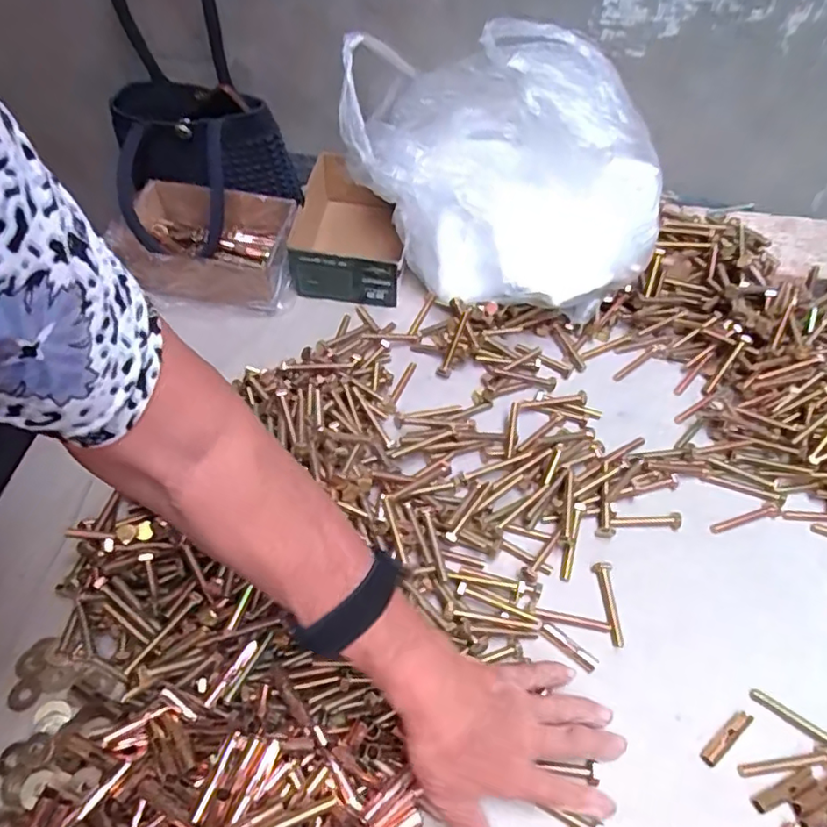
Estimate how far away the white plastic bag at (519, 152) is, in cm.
58.3
